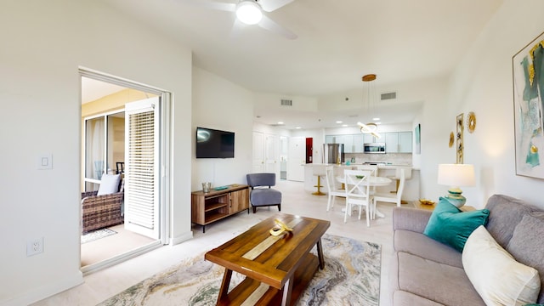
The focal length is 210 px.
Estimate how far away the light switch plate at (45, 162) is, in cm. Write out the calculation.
Opposite edges: (45, 153), (45, 170)
Real span ≈ 14.1 cm
Span in the image = 170 - 153 = 17 px
Distance = focal length * real span / span in the image = 210 * 14.1 / 17 = 174.2 cm
